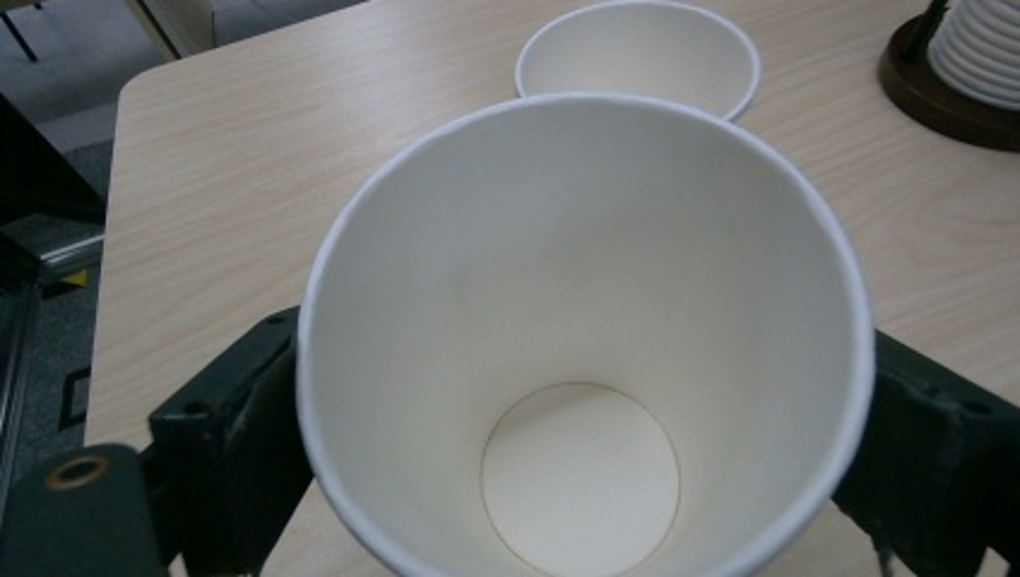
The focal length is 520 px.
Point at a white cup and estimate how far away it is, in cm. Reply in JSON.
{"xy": [590, 388], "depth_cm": 16.7}
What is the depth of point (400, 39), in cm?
35.1
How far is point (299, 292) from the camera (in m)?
0.239
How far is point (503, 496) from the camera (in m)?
0.157
